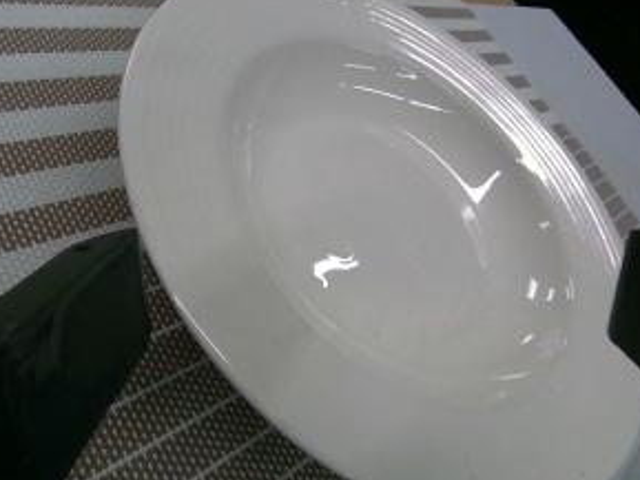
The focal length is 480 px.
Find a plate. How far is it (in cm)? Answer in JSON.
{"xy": [384, 244], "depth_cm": 18.8}
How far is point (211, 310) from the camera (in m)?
0.107
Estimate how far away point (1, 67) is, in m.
0.152
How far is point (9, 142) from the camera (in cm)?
14.1
